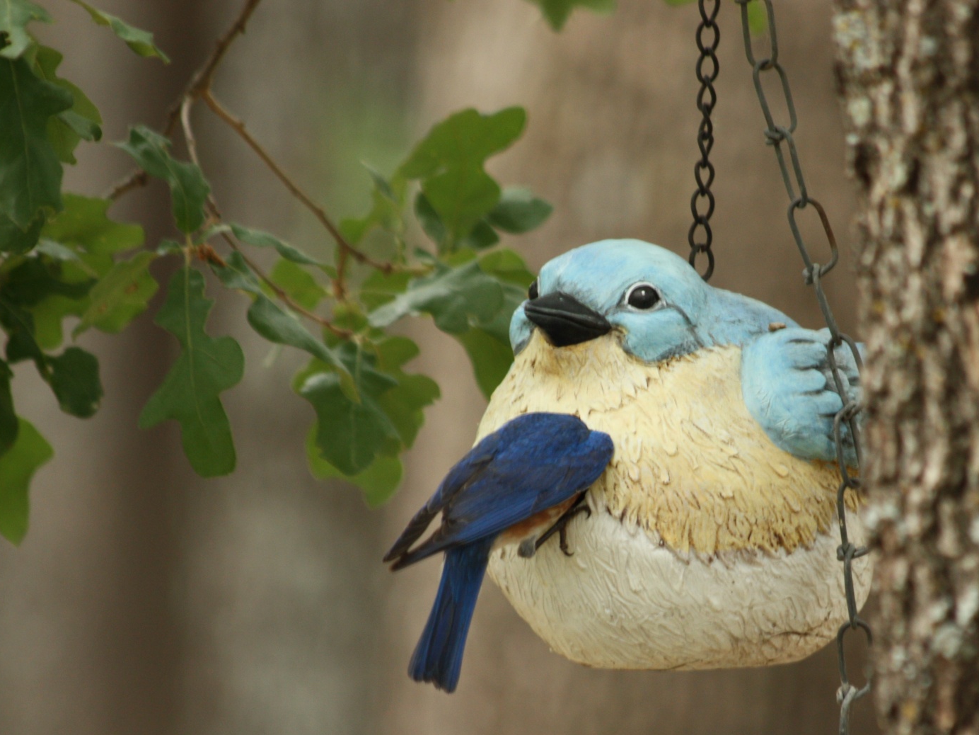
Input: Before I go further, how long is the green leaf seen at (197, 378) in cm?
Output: 8.8
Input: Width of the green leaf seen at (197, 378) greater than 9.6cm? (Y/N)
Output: N
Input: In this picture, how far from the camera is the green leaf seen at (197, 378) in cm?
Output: 84.6
